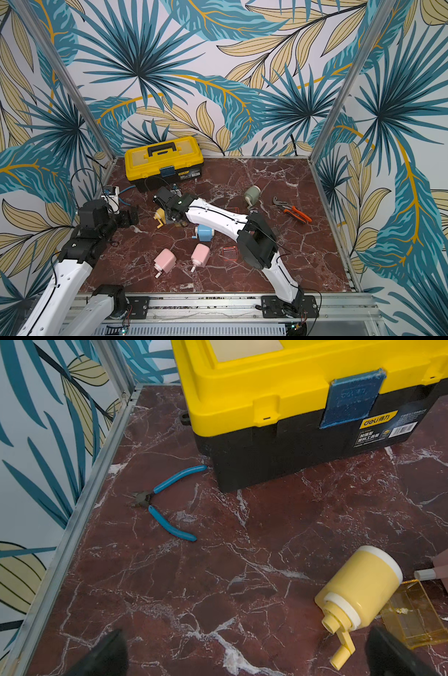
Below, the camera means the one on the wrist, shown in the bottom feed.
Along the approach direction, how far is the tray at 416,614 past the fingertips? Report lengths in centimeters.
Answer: 13
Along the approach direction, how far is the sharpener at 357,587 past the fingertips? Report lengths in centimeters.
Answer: 10
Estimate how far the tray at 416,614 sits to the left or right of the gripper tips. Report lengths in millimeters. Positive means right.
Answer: 198
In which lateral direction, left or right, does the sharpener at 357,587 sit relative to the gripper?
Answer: right
